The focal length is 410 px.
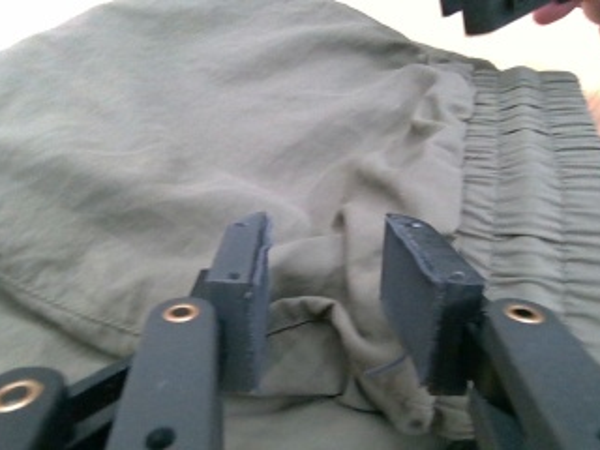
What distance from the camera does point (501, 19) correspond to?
184 millimetres

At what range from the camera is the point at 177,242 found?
0.454ft

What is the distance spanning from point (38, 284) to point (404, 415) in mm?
106

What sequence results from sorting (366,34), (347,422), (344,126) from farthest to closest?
1. (366,34)
2. (344,126)
3. (347,422)

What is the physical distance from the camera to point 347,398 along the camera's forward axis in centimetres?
10.9

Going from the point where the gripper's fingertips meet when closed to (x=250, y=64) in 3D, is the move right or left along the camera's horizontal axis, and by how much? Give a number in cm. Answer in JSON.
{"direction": "left", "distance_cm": 3.4}

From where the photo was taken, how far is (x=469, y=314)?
0.232 feet

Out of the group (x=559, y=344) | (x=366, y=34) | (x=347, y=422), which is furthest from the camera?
(x=366, y=34)

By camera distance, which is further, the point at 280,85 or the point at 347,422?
the point at 280,85

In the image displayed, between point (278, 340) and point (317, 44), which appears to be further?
point (317, 44)

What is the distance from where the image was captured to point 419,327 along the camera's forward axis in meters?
0.079

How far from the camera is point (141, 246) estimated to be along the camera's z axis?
133 mm

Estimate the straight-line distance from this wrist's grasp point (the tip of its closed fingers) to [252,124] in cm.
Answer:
10.3

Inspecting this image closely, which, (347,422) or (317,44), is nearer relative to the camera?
(347,422)

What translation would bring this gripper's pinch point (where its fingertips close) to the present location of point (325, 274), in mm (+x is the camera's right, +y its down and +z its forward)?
(1, 8, 16)

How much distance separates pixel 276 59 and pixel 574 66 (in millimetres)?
268

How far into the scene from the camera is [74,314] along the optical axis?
112mm

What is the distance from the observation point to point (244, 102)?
20.4 cm

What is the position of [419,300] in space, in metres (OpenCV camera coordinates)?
(0.023, 0.014, 0.078)

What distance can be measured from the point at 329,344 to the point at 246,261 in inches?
1.95

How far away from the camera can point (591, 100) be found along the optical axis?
1.029 ft

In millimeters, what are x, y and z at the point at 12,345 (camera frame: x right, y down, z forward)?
(-76, 32, 105)

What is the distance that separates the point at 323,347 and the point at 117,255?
0.231 ft

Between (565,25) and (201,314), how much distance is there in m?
0.452

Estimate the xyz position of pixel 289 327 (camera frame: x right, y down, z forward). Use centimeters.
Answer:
(-0.3, 3.1, 12.2)

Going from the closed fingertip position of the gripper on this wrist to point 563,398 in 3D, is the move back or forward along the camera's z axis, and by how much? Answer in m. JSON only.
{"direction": "back", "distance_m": 0.060}

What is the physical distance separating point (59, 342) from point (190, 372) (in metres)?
0.075
